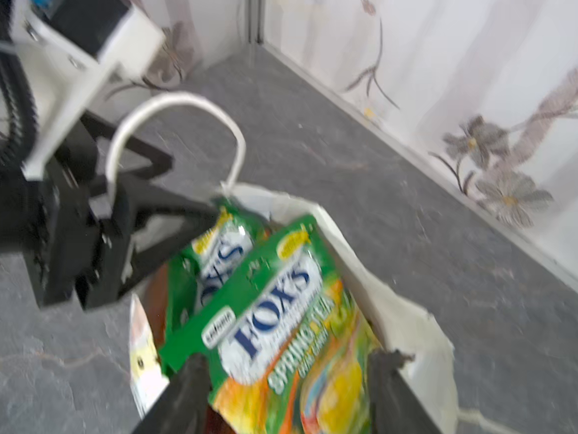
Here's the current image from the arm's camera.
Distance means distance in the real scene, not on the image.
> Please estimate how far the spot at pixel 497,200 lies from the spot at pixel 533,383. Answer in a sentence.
The distance is about 10.2 inches.
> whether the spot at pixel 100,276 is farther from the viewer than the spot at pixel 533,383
no
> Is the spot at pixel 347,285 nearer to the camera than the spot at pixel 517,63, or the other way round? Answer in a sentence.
The spot at pixel 347,285 is closest.
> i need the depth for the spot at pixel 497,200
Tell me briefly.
23.0 inches or so.
